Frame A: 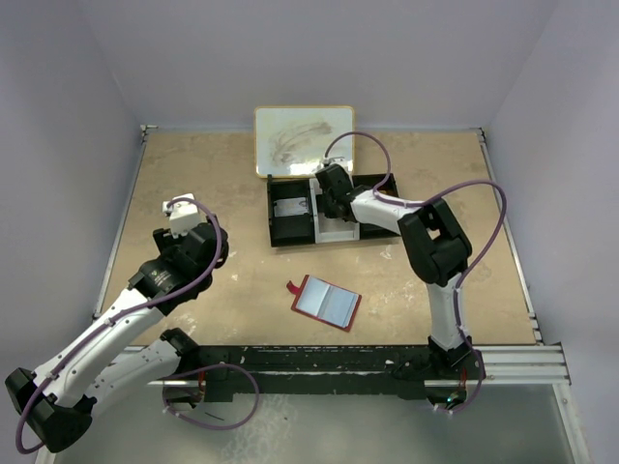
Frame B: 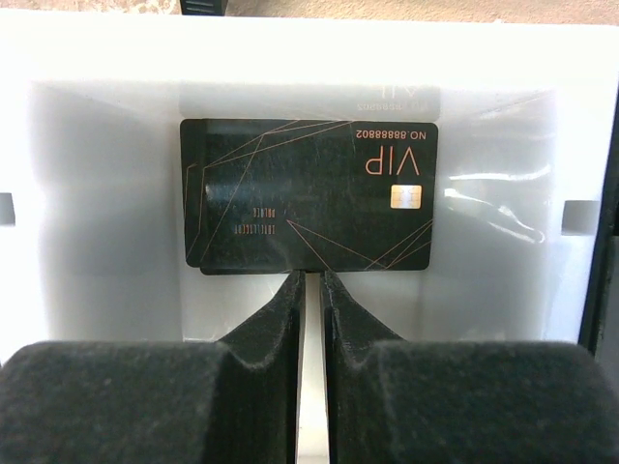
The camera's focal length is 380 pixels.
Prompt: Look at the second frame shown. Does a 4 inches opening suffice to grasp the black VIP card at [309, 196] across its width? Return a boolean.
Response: True

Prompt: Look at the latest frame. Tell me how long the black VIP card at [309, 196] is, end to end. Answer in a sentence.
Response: My estimate is 3.7 inches.

